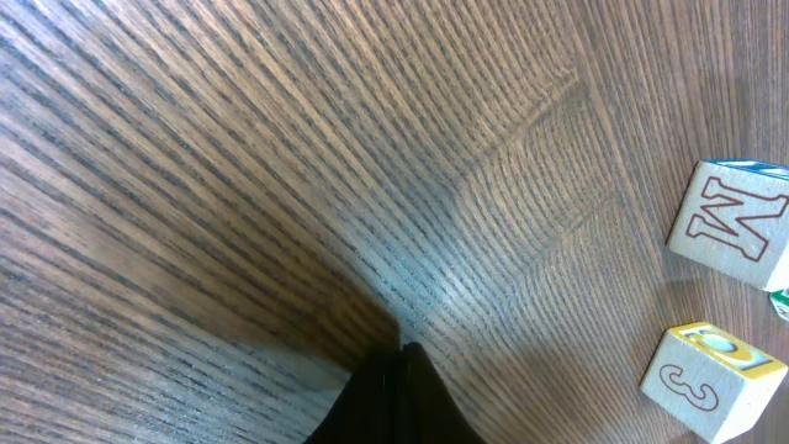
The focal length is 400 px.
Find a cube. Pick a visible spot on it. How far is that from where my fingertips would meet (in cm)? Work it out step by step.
Where the fingertips would meet: at (392, 364), depth ≈ 9.5 cm
Cube: at (713, 378), depth ≈ 14.3 cm
Ahead = object depth - fingertip depth = 14.3 - 9.5 = 4.8 cm
Right of the fingertips ≈ 11.5 cm
Down from the fingertips ≈ 2.2 cm
Total distance = √(ahead² + right² + down²) = √(4.8² + 11.5² + 2.2²) = 12.7 cm
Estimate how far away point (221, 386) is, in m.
0.081
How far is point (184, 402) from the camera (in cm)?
7.9
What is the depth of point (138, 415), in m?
0.076
